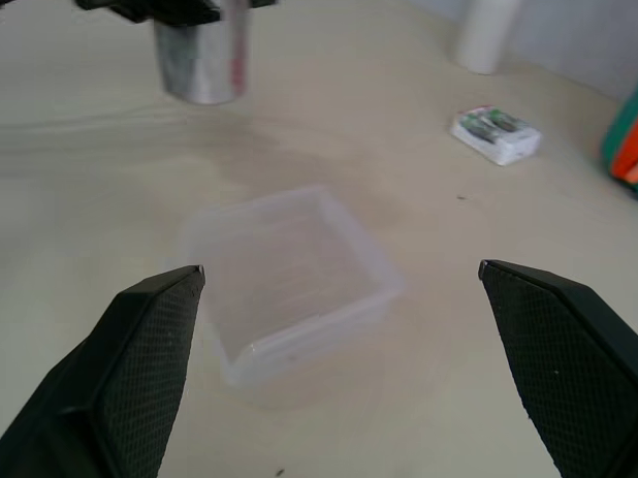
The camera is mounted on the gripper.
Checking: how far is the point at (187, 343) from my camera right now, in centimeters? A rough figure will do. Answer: around 9 centimeters
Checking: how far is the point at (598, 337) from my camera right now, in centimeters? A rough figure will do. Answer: around 6 centimeters
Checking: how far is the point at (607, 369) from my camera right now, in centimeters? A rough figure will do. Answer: around 6 centimeters
